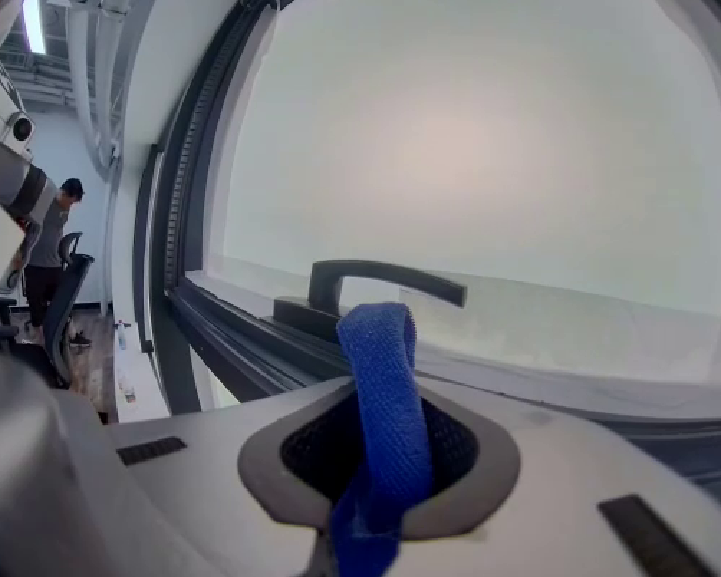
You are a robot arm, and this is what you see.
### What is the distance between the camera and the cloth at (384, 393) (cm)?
7.1 centimeters

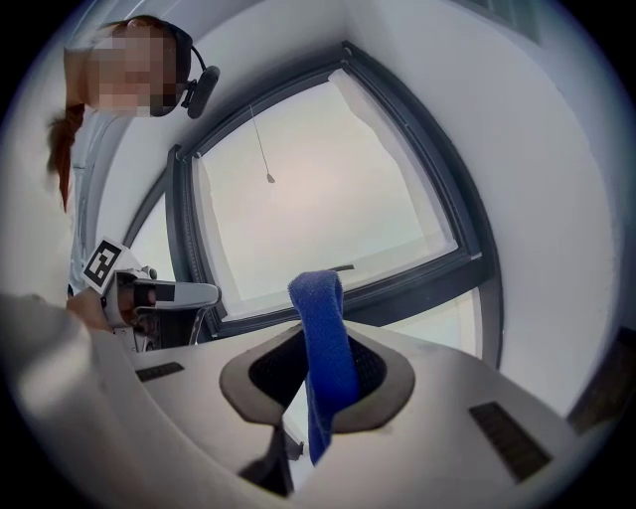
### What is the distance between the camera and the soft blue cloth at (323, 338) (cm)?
7.1 centimeters

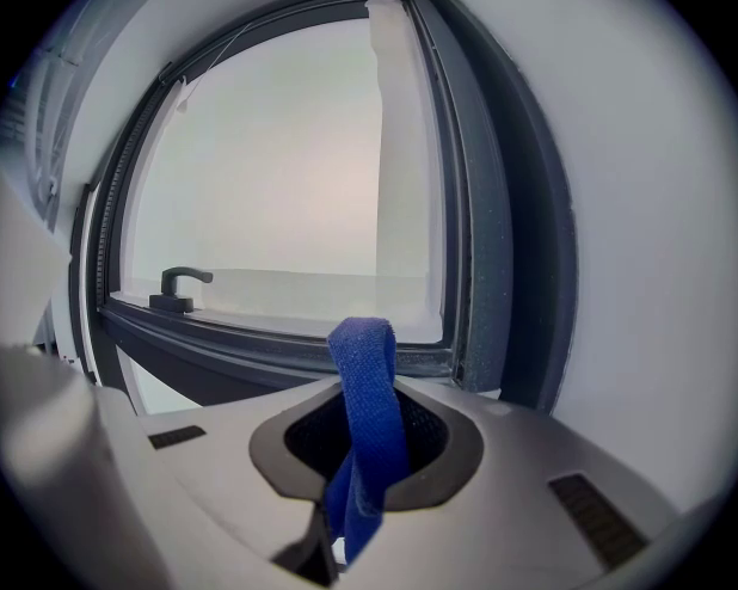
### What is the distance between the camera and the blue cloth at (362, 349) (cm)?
8.0 centimeters

